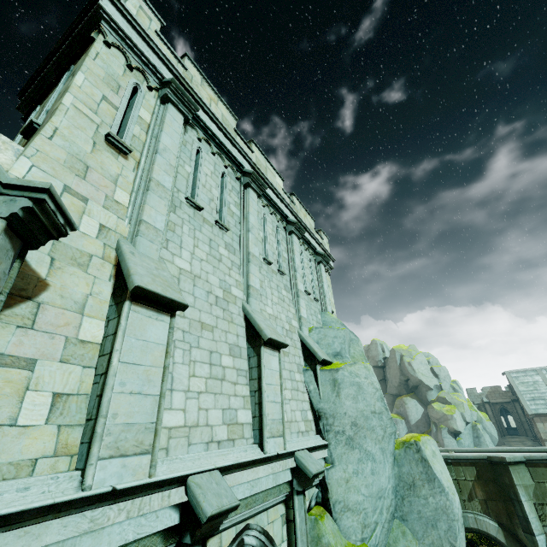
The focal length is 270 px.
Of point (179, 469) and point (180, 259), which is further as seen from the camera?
point (180, 259)

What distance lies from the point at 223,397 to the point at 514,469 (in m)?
17.3

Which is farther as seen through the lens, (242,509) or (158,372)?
(242,509)

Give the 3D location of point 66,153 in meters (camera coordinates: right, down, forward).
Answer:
(-3.34, -1.93, 4.41)

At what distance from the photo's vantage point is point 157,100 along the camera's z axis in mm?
6762

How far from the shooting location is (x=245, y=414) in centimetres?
573

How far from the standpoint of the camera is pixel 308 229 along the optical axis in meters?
13.8

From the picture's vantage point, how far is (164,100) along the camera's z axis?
6871mm

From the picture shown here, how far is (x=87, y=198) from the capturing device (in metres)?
4.43

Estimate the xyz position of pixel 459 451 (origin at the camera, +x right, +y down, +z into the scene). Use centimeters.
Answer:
(1209, 1159, 1778)

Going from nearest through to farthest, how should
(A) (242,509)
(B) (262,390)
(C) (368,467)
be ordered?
(A) (242,509)
(B) (262,390)
(C) (368,467)

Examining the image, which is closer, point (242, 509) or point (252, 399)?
point (242, 509)

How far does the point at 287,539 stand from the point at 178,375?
174 inches

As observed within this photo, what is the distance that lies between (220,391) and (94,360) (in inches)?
98.1

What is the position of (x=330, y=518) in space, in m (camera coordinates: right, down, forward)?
(1.42, 6.12, 6.83)

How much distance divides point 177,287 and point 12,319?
2.10 m

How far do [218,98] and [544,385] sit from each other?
54.3m

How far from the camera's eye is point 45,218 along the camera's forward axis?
287 centimetres

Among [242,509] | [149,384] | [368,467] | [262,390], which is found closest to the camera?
[149,384]

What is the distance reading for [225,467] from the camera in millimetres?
4410

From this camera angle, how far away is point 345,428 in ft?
26.3

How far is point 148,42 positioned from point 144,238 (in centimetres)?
545

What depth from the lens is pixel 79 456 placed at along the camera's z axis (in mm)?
3088
